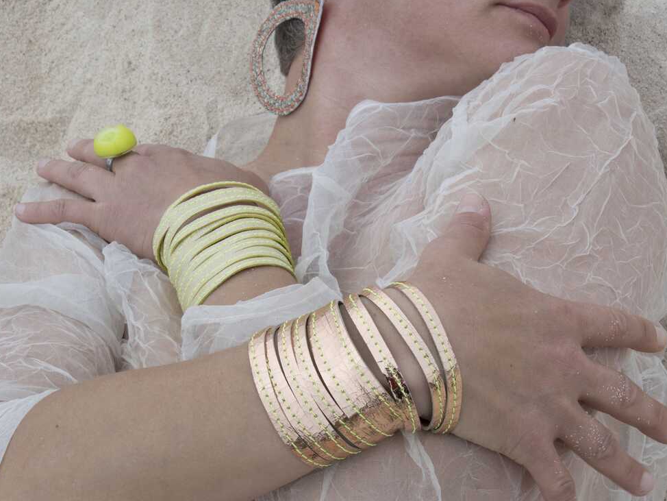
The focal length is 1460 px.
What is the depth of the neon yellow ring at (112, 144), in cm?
86.5
